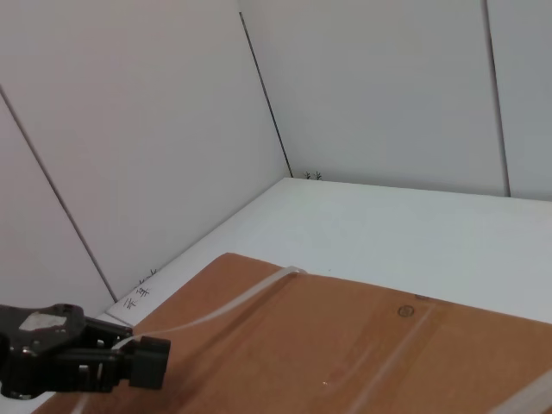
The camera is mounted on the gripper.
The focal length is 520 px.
[request] Need depth of the point at <352, 21> from the camera. Give it in cm. Answer in JSON.
[reply] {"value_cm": 76.5}
[request] What is the distance between the camera and the point at <153, 210>? Give it in cm. Answer in JSON.
[reply] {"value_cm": 89.0}
[request] depth of the point at <149, 285>
Give it in cm. Answer in JSON.
[reply] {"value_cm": 87.8}
[request] For this image, determine the depth of the point at <429, 120>. Give it in cm. Answer in JSON.
[reply] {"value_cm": 75.9}
[request] Guess how far the point at <111, 241> is from the lens. Give it in cm. Answer in JSON.
[reply] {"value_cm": 84.7}
